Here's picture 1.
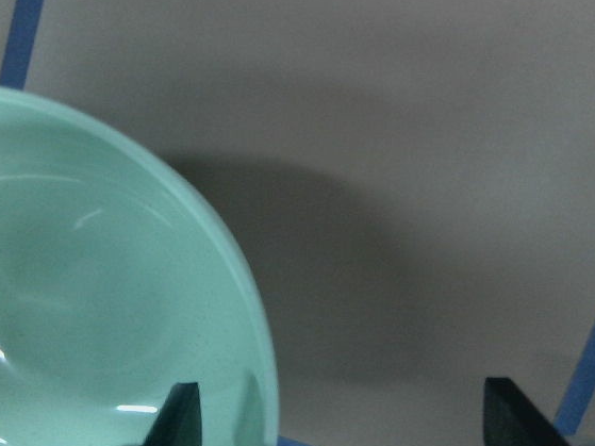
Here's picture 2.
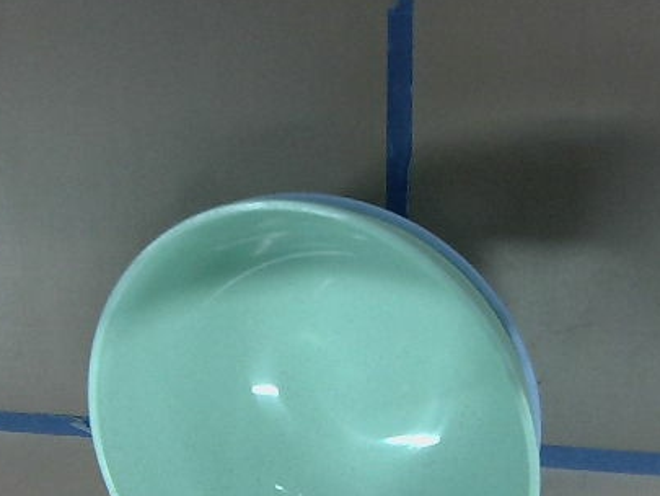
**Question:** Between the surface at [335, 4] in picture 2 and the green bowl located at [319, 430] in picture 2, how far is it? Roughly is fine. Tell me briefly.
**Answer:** They're about 17 centimetres apart.

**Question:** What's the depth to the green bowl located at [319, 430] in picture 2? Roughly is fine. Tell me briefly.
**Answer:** About 30 centimetres.

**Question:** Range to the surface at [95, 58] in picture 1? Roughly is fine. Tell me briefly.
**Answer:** Looks like 19 centimetres.

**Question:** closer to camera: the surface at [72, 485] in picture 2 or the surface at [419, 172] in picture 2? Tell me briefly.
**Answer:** The surface at [419, 172] in picture 2 is closer to the camera.

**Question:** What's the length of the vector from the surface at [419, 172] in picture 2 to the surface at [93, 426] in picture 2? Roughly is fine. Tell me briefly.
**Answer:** Around 16 centimetres.

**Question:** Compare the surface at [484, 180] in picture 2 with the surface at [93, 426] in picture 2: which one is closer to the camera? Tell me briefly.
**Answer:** the surface at [93, 426] in picture 2

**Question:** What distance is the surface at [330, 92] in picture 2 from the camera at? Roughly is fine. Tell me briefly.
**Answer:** I'd say 31 centimetres.

